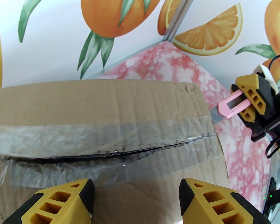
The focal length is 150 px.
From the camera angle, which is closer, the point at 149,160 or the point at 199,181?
the point at 199,181

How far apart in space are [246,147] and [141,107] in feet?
1.514

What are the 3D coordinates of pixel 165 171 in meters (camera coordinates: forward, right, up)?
(0.114, 0.021, -0.048)

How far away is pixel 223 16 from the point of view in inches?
15.37

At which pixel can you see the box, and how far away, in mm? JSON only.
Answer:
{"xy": [122, 113], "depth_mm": 126}

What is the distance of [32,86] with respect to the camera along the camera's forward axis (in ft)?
0.368

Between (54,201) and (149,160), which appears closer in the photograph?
(54,201)

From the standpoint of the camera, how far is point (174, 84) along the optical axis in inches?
6.34

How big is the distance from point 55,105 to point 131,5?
29.5cm

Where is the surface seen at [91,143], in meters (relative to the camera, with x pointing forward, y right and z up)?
(0.105, -0.036, -0.024)

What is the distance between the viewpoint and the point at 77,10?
0.605 feet

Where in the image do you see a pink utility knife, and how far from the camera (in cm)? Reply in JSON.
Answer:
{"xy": [231, 108], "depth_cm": 15.8}

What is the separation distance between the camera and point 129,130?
12.0 centimetres

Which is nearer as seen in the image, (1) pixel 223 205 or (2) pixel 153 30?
(1) pixel 223 205

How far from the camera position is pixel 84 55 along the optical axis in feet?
0.956

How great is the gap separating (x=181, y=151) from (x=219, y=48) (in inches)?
21.29

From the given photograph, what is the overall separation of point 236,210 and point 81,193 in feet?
0.268

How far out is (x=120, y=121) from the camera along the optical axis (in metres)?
0.122

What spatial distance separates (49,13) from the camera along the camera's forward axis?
146 mm
